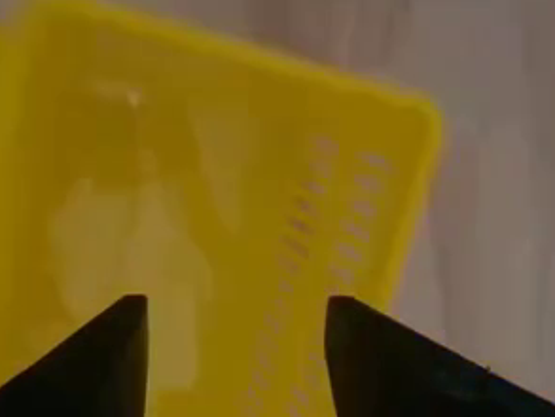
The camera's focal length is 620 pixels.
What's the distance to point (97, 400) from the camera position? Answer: 6.4 cm
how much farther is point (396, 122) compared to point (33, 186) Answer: 4.2 cm
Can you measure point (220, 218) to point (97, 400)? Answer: 15.0 cm
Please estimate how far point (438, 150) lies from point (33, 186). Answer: 14.8 cm
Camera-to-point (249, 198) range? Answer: 21.5 cm
